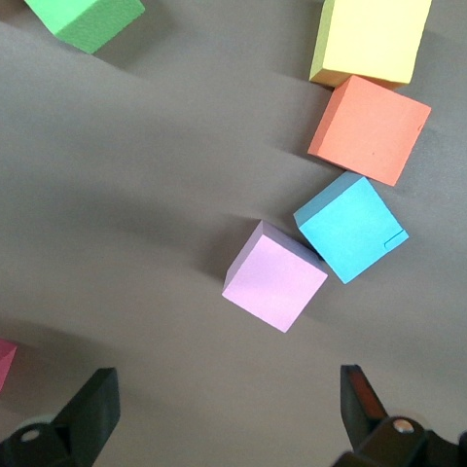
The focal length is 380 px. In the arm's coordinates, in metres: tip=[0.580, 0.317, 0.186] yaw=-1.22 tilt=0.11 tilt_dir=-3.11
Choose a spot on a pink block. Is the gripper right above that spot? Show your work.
Pink block: at (275, 274)
Where the gripper would land: (245, 275)
Error right in the image ≈ 0.023 m
Error up in the image ≈ 0.000 m
Image right, in the arm's axes = (cos(yaw), sin(yaw)) = (cos(-1.22), sin(-1.22)) = (0.344, -0.939)
Image up, in the arm's axes = (-sin(yaw), cos(yaw)) = (0.939, 0.344)
Move = error right × image right + error up × image up = 0.023 × (0.344, -0.939) + 0.000 × (0.939, 0.344) = (0.008, -0.022) m
Goal = tip + move = (0.580, 0.317) + (0.008, -0.022) = (0.588, 0.295) m
Distance to move = √(0.008² + (-0.022)²) = 0.023 m
Lined up (within 0.02 m)? 0.023 ≥ 0.02, so no
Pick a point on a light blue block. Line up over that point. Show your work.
Light blue block: at (346, 223)
Where the gripper would land: (245, 275)
Error right in the image ≈ 0.076 m
Error up in the image ≈ 0.040 m
Image right, in the arm's axes = (cos(yaw), sin(yaw)) = (cos(-1.22), sin(-1.22)) = (0.344, -0.939)
Image up, in the arm's axes = (-sin(yaw), cos(yaw)) = (0.939, 0.344)
Move = error right × image right + error up × image up = 0.076 × (0.344, -0.939) + 0.040 × (0.939, 0.344) = (0.064, -0.058) m
Goal = tip + move = (0.580, 0.317) + (0.064, -0.058) = (0.644, 0.259) m
Distance to move = √(0.064² + (-0.058)²) = 0.086 m
Already lined up (within 0.02 m)? 0.086 ≥ 0.02, so no
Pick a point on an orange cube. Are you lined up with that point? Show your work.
Orange cube: at (371, 126)
Where the gripper would land: (245, 275)
Error right in the image ≈ 0.090 m
Error up in the image ≈ 0.110 m
Image right, in the arm's axes = (cos(yaw), sin(yaw)) = (cos(-1.22), sin(-1.22)) = (0.344, -0.939)
Image up, in the arm's axes = (-sin(yaw), cos(yaw)) = (0.939, 0.344)
Move = error right × image right + error up × image up = 0.090 × (0.344, -0.939) + 0.110 × (0.939, 0.344) = (0.134, -0.047) m
Goal = tip + move = (0.580, 0.317) + (0.134, -0.047) = (0.714, 0.270) m
Distance to move = √(0.134² + (-0.047)²) = 0.142 m
Lined up (within 0.02 m)? 0.142 ≥ 0.02, so no
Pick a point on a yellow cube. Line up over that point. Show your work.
Yellow cube: at (368, 38)
Where the gripper would land: (245, 275)
Error right in the image ≈ 0.085 m
Error up in the image ≈ 0.167 m
Image right, in the arm's axes = (cos(yaw), sin(yaw)) = (cos(-1.22), sin(-1.22)) = (0.344, -0.939)
Image up, in the arm's axes = (-sin(yaw), cos(yaw)) = (0.939, 0.344)
Move = error right × image right + error up × image up = 0.085 × (0.344, -0.939) + 0.167 × (0.939, 0.344) = (0.186, -0.022) m
Goal = tip + move = (0.580, 0.317) + (0.186, -0.022) = (0.766, 0.295) m
Distance to move = √(0.186² + (-0.022)²) = 0.187 m
Already lined up (within 0.02 m)? 0.187 ≥ 0.02, so no
